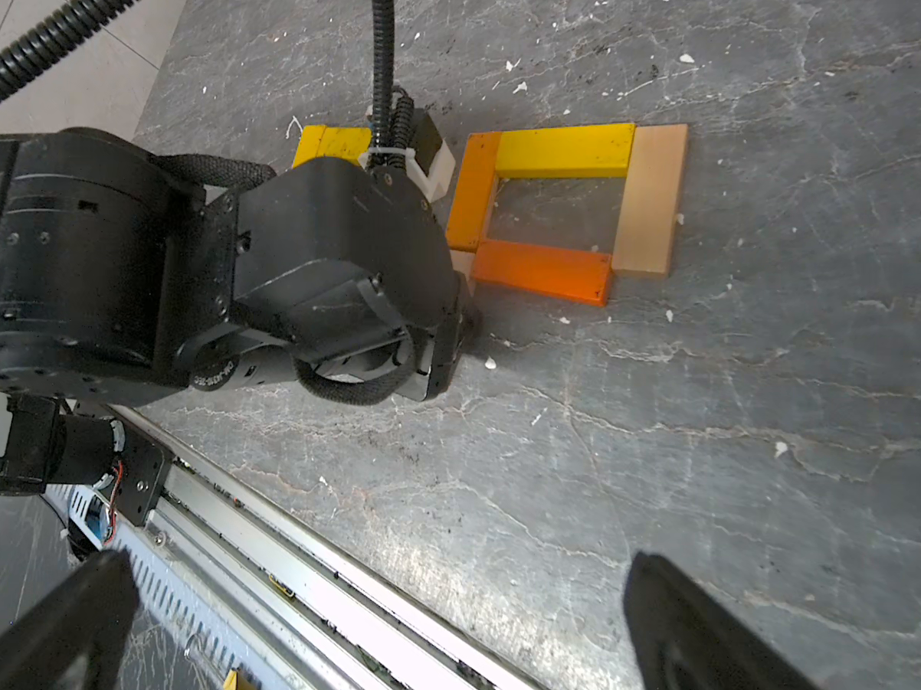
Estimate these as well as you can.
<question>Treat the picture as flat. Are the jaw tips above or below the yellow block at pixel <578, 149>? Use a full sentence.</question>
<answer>In the picture, the jaw tips are below the yellow block at pixel <578, 149>.</answer>
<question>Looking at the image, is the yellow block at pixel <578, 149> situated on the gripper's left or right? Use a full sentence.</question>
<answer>The yellow block at pixel <578, 149> lies to the gripper's right.</answer>
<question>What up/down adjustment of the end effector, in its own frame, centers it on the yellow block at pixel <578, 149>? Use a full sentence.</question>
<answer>The gripper's vertical error to the yellow block at pixel <578, 149>, expressed in its own frame, is 8 mm up.</answer>
